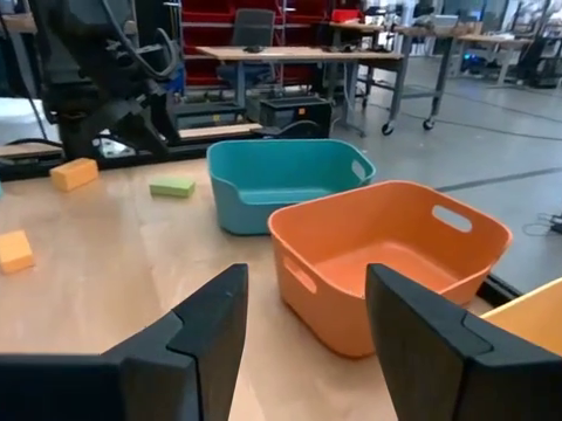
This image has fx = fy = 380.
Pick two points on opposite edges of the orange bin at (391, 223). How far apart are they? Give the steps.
Real size ≈ 21.5 cm
Edges: (282, 293), (510, 231)
Size in pixels = √((510 − 282)² + (293 − 231)²) = 236 px
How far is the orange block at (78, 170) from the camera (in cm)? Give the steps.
Real size ≈ 6.9 cm
Edges: (52, 183), (96, 163)
Size in pixels = √((96 − 52)² + (183 − 163)²) = 48 px
Distance from the camera = focal length × real size / size in pixels = 380 × 6.9 / 48 = 54.6 cm
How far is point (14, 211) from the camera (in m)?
0.51
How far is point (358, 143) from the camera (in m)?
3.48
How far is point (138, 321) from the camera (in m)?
0.34
